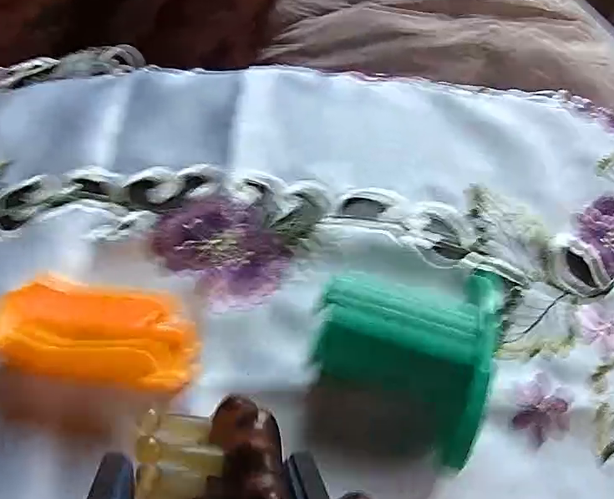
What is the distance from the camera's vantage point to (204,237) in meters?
0.209

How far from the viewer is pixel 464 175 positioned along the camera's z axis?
0.254 m

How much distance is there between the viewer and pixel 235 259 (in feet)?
0.669

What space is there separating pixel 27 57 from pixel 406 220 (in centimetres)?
40.4

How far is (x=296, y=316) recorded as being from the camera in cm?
19.1

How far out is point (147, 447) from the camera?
0.104 meters

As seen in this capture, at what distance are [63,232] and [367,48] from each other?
293 mm

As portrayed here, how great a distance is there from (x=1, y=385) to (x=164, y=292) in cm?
7.2

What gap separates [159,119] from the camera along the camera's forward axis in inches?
10.25

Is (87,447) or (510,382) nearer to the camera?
(87,447)

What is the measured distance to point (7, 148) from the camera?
0.241 metres

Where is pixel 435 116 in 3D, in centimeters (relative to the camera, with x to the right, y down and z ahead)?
(7.6, -7.7, 28.5)

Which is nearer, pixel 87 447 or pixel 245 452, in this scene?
pixel 245 452

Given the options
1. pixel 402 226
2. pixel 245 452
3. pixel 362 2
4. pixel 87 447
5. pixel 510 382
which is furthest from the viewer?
pixel 362 2

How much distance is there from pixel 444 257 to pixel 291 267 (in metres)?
0.067

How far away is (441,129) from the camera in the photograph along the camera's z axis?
0.277 meters

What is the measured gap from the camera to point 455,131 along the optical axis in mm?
278

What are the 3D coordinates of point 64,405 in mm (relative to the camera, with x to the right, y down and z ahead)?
(-82, 53, 156)

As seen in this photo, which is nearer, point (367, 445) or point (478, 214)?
point (367, 445)

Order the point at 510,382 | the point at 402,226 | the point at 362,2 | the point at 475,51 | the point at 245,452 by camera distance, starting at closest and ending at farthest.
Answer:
1. the point at 245,452
2. the point at 510,382
3. the point at 402,226
4. the point at 475,51
5. the point at 362,2

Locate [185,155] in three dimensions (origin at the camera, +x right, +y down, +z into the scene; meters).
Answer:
(-0.057, -0.047, 0.242)

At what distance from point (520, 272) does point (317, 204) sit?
9.6 centimetres

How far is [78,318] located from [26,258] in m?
0.062
